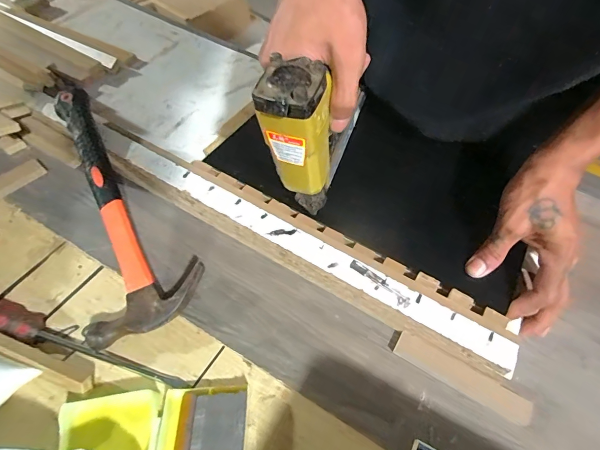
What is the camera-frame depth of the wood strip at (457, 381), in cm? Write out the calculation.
Edges: (396, 338), (532, 418)
Real span across the line of sight: about 13.8 cm
Span in pixels = sqrt((532 - 396)^2 + (418 - 338)^2) = 158 px
Focal length: about 350 px
Distance from the camera = focal length * real span / span in pixels = 350 * 13.8 / 158 = 30.6 cm
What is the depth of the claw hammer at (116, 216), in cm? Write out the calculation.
Edges: (72, 84), (105, 349)
Real span across the line of sight: about 26.0 cm
Span in pixels = sqrt((105 - 72)^2 + (349 - 84)^2) = 267 px
Distance from the camera = focal length * real span / span in pixels = 350 * 26.0 / 267 = 34.1 cm
